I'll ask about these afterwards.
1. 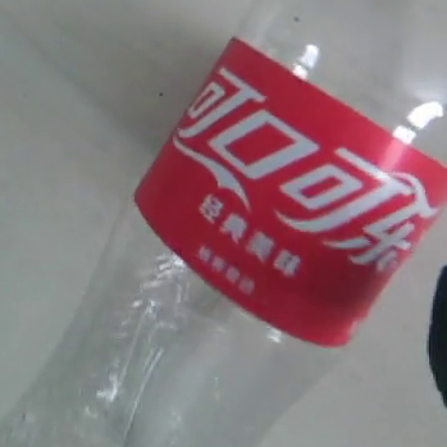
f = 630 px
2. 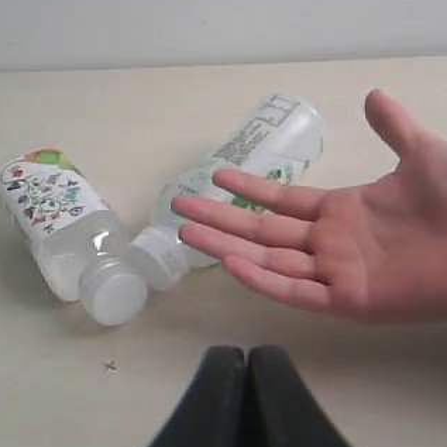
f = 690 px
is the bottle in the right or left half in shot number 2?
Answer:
left
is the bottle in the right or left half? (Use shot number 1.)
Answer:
right
